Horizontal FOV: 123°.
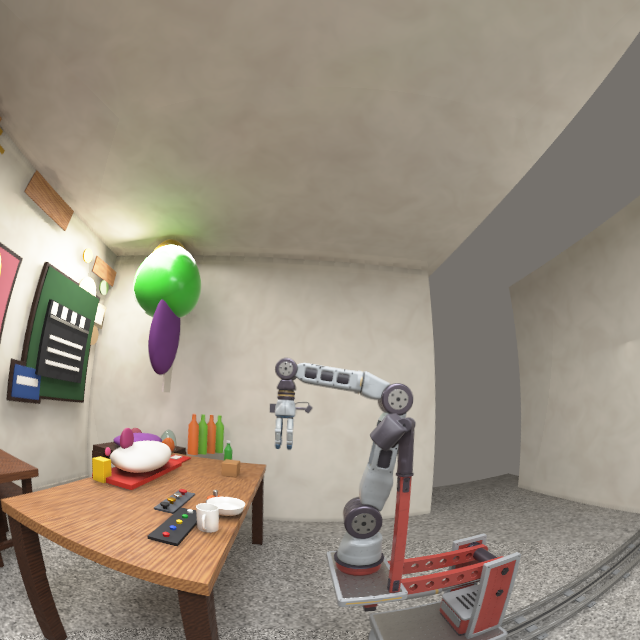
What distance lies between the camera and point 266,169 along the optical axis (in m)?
2.034

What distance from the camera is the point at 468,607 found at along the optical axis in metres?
0.685

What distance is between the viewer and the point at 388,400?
35.64 inches

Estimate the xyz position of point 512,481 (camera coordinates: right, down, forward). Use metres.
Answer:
(2.941, 2.467, 3.399)

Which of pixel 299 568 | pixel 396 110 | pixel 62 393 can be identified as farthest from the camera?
pixel 62 393

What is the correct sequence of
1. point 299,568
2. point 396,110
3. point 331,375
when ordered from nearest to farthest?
point 331,375 < point 396,110 < point 299,568

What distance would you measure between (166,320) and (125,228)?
132.5 cm

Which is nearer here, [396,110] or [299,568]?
[396,110]

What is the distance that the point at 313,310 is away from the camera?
10.798 feet

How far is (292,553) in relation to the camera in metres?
1.900

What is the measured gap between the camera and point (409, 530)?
7.631ft

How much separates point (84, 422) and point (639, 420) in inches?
232.61

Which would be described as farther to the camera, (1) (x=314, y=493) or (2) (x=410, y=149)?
(1) (x=314, y=493)

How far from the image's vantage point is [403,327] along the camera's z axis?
10.907ft

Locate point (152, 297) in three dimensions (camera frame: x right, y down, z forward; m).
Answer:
(-1.516, -0.204, 2.391)

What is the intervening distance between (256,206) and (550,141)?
2.474 meters

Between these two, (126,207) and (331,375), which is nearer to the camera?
(331,375)

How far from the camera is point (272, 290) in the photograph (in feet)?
10.884

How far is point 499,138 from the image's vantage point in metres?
1.501

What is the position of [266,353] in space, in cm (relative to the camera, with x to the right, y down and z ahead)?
(-57.0, 35.7, 311.4)

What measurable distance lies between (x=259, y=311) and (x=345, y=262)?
3.831 ft

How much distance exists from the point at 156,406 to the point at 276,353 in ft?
4.897

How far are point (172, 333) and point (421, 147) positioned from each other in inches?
100.78
